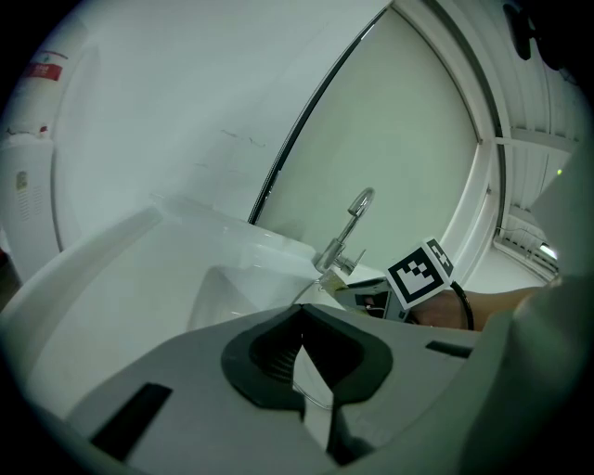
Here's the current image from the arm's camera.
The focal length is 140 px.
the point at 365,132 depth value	472 millimetres
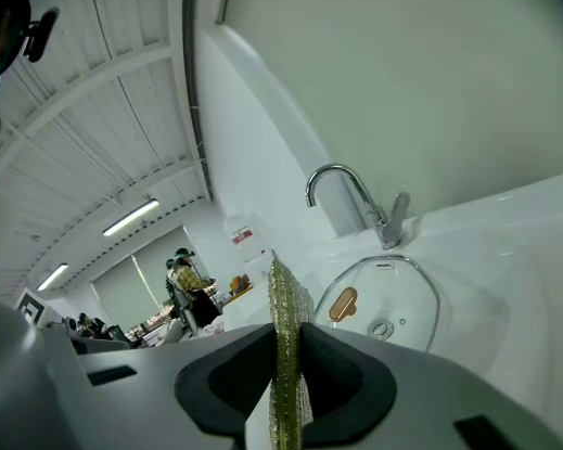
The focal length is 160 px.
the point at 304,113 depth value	699 millimetres
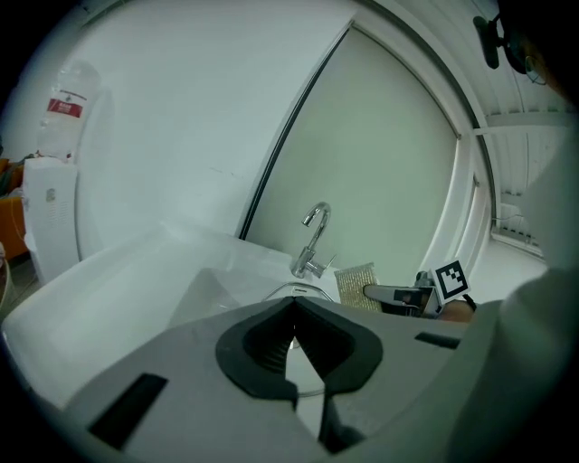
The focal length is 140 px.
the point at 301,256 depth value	458 millimetres
